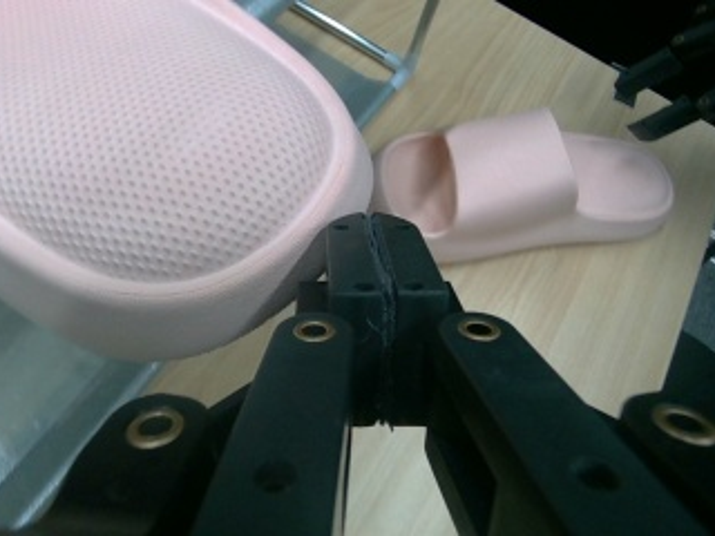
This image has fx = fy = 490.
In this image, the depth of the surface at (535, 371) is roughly 7.0 cm.
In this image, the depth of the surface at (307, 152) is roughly 15.7 cm.
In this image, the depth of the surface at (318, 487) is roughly 5.0 cm.
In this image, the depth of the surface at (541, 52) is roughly 48.4 cm.
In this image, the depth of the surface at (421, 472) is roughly 29.6 cm.
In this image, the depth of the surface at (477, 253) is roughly 35.6 cm.
